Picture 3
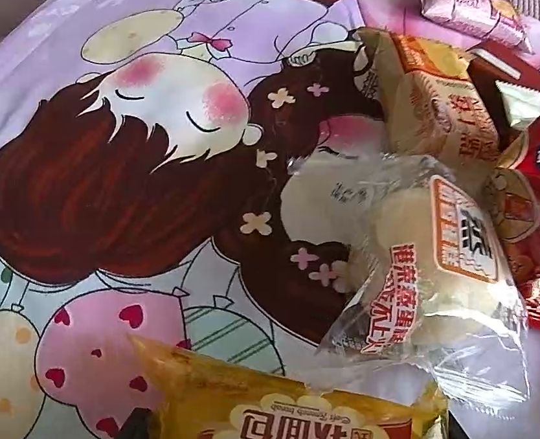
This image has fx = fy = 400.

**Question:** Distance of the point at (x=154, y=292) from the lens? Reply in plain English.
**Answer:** It's roughly 14.5 cm from the lens.

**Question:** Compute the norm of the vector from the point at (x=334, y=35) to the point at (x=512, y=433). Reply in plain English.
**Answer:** Straight line: 23.3 cm.

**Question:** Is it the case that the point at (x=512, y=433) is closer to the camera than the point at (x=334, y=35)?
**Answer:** Yes.

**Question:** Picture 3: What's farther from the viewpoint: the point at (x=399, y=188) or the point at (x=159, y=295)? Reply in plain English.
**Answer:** Probably the point at (x=159, y=295).

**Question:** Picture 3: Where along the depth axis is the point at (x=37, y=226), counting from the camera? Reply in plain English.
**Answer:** I'd say 15.6 cm.

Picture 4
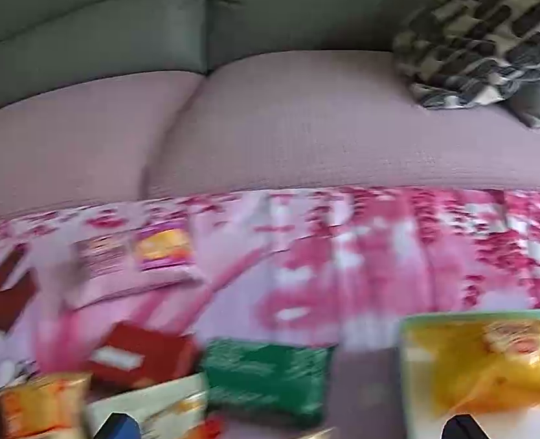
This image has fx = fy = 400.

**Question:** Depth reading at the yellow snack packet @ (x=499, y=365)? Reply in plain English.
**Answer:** I'd say 16.6 cm.

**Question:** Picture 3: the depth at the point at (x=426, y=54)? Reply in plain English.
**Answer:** I'd estimate 17.7 cm.

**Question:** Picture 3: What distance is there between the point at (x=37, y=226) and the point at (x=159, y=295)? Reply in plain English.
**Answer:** Somewhere around 6.9 cm.

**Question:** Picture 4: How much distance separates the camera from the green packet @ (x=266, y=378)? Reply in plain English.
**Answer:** 19.8 cm from the camera.

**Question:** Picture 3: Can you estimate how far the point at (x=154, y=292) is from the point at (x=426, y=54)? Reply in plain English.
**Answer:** About 16.7 cm apart.

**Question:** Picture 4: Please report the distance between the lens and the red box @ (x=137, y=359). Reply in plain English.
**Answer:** Approximately 21.4 cm.

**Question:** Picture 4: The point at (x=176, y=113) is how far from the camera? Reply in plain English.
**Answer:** Depth: 67.7 cm.

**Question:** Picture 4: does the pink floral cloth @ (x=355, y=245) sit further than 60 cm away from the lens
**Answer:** No.

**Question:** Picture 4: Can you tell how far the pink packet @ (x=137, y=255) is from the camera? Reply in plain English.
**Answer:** That's 27.6 cm.

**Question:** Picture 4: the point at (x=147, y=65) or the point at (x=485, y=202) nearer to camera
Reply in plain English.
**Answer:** That's the point at (x=485, y=202).

